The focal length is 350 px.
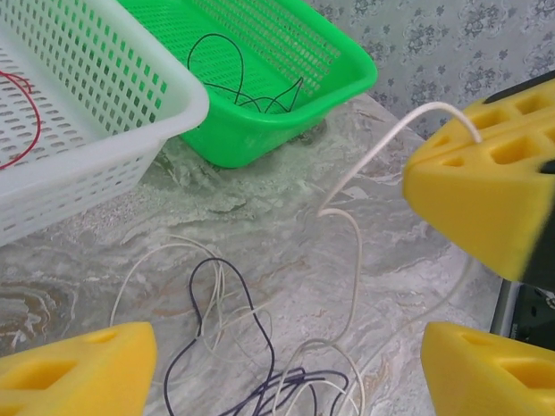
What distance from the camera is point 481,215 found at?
92 millimetres

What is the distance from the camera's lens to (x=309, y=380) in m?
0.26

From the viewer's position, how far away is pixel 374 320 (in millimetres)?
312

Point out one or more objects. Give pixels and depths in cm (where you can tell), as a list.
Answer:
- marbled grey table [288,201]: 36.4 cm
- black cable [241,70]
- green basket [262,129]: 27.7 cm
- thin dark cable [195,300]

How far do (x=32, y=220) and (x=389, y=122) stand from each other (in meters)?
0.49

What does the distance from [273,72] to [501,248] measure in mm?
452

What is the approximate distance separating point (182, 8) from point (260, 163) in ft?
1.01

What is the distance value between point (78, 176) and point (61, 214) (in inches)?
3.58

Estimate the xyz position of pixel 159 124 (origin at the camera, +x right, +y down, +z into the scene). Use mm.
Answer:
(-71, -50, 213)

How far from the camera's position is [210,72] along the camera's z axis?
1.457 feet

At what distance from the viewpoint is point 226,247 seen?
30.3cm

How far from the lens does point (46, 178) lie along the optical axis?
16.5 cm

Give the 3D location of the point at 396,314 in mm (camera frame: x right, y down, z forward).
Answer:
(112, 100, 325)

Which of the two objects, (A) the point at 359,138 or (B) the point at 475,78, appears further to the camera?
(B) the point at 475,78

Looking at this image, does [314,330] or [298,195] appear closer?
[314,330]

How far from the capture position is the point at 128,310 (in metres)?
0.24

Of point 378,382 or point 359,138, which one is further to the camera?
point 359,138

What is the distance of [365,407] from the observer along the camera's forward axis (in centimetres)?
26.2
